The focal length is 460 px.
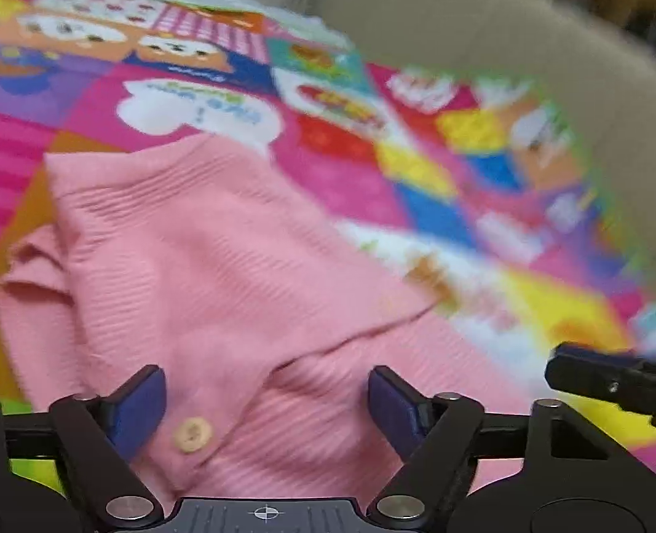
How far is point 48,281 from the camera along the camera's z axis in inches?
6.22

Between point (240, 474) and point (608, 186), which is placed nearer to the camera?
point (240, 474)

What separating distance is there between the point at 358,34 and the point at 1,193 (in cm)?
115.0

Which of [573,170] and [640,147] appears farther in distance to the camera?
[573,170]

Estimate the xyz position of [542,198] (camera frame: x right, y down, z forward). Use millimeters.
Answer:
(320, -98, 623)

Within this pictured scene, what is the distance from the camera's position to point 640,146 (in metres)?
0.551

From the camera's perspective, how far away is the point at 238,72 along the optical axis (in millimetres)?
536

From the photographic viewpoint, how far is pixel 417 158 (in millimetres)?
540

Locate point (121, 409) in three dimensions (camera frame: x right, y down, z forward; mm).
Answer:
(-49, 35, 99)

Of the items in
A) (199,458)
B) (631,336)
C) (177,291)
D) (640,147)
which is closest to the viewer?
(199,458)

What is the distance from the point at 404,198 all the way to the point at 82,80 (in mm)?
312

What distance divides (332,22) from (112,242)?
1314 mm

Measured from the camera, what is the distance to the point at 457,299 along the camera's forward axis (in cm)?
33.8

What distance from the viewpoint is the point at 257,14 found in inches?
33.30

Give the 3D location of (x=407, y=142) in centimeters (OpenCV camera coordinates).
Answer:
(11.0, -16.5, 60.0)

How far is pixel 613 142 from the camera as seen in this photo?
0.587m

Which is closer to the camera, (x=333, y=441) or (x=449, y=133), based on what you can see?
(x=333, y=441)

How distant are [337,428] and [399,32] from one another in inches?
42.64

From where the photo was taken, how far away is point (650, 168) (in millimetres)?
536

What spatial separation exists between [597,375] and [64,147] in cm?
33.8

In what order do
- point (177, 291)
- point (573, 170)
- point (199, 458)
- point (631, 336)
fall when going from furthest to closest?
point (573, 170)
point (631, 336)
point (177, 291)
point (199, 458)

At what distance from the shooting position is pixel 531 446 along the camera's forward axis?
0.079 m

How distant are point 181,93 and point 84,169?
225 mm
